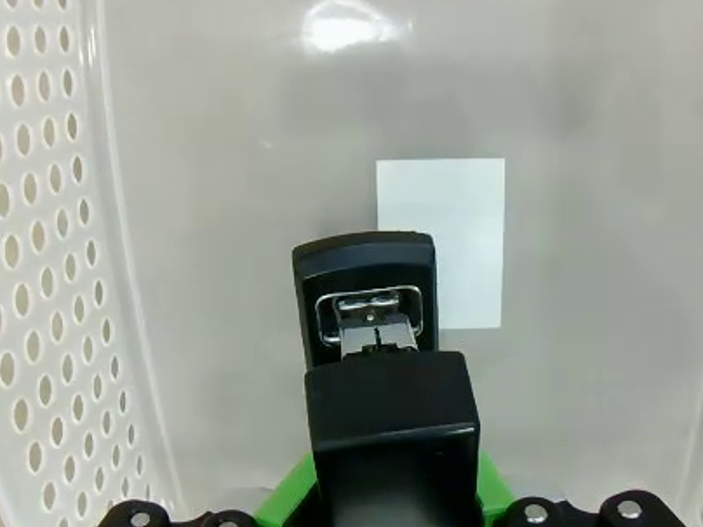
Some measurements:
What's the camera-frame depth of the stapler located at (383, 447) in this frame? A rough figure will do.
9 centimetres
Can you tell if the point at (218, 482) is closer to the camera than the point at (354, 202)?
Nope
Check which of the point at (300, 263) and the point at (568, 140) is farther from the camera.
The point at (568, 140)
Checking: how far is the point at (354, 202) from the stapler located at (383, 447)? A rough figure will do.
9 centimetres
